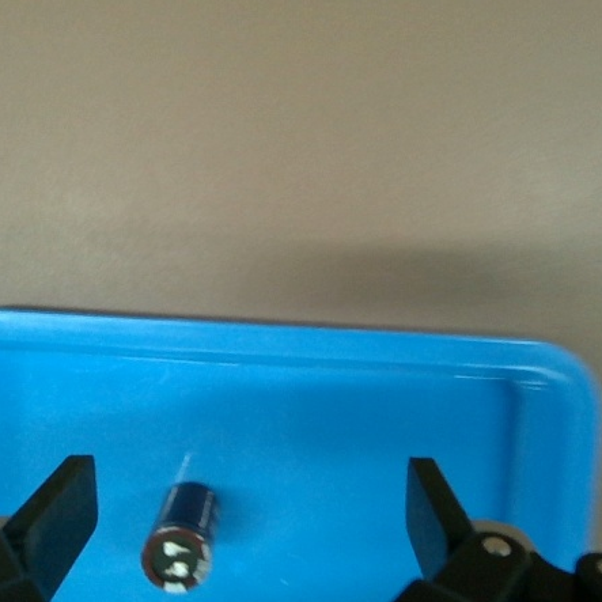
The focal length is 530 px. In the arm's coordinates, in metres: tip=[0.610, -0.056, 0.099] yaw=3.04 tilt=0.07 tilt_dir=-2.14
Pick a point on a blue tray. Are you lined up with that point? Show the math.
Blue tray: at (299, 420)
Going straight down, the gripper lands at: (258, 403)
Gap right in the picture: about 0.021 m
Gap up in the picture: about -0.010 m
Picture right, in the arm's axes = (cos(yaw), sin(yaw)) = (cos(3.04), sin(3.04)) = (-0.995, 0.101)
Picture up, in the arm's axes = (-sin(yaw), cos(yaw)) = (-0.101, -0.995)
Move = gap right * picture right + gap up * picture up = 0.021 * (-0.995, 0.101) + (-0.010) * (-0.101, -0.995) = (-0.020, 0.012) m
Goal = tip + move = (0.610, -0.056) + (-0.020, 0.012) = (0.590, -0.044) m
Length of the move = sqrt((-0.020)^2 + 0.012^2) = 0.023 m
Lined up (within 0.02 m)? 0.023 >= 0.02, so no
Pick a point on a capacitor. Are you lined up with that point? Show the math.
Capacitor: at (175, 556)
Going straight down, the gripper lands at: (258, 403)
Gap right in the picture: about -0.035 m
Gap up in the picture: about -0.054 m
Picture right, in the arm's axes = (cos(yaw), sin(yaw)) = (cos(3.04), sin(3.04)) = (-0.995, 0.101)
Picture up, in the arm's axes = (-sin(yaw), cos(yaw)) = (-0.101, -0.995)
Move = gap right * picture right + gap up * picture up = -0.035 * (-0.995, 0.101) + (-0.054) * (-0.101, -0.995) = (0.040, 0.050) m
Goal = tip + move = (0.610, -0.056) + (0.040, 0.050) = (0.650, -0.006) m
Length of the move = sqrt(0.040^2 + 0.050^2) = 0.064 m
Lined up (within 0.02 m)? 0.064 >= 0.02, so no
